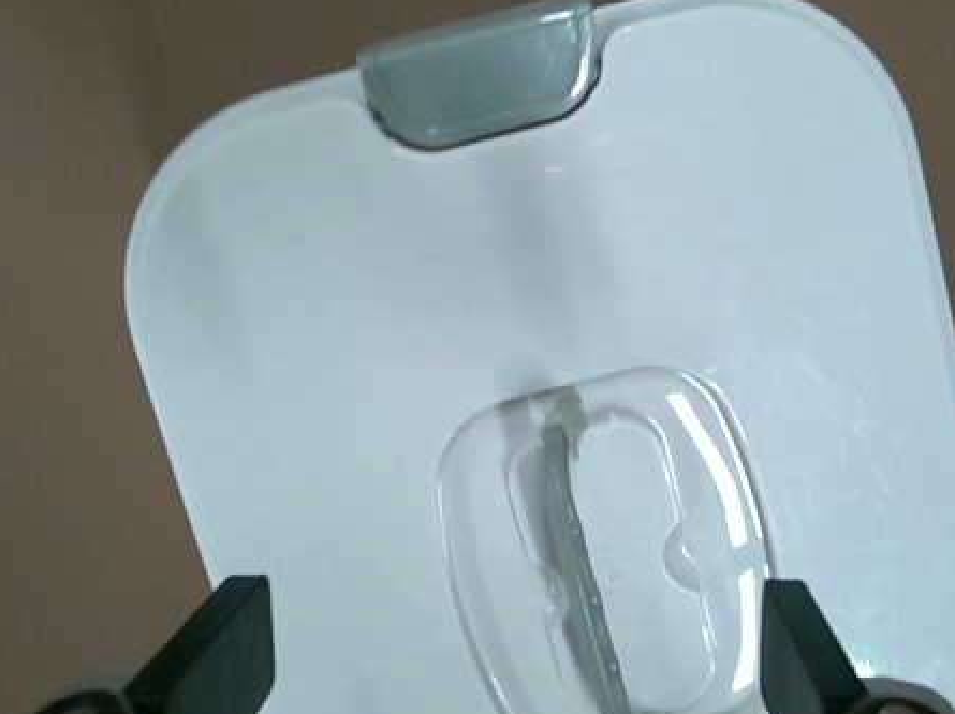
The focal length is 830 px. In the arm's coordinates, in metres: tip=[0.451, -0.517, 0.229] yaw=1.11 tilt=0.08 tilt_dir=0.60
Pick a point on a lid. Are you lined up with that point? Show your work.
Lid: pixel (516, 395)
Going straight down, the gripper lands at: (515, 479)
Error right in the picture ≈ 0.000 m
Error up in the picture ≈ 0.027 m
Picture right, in the arm's axes = (cos(yaw), sin(yaw)) = (cos(1.11), sin(1.11)) = (0.445, 0.896)
Picture up, in the arm's axes = (-sin(yaw), cos(yaw)) = (-0.896, 0.445)
Move = error right × picture right + error up × picture up = 0.000 × (0.445, 0.896) + 0.027 × (-0.896, 0.445) = (-0.024, 0.012) m
Goal = tip + move = (0.451, -0.517) + (-0.024, 0.012) = (0.427, -0.505) m
Length of the move = √((-0.024)² + 0.012²) = 0.027 m
Lined up (within 0.02 m)? 0.027 ≥ 0.02, so no
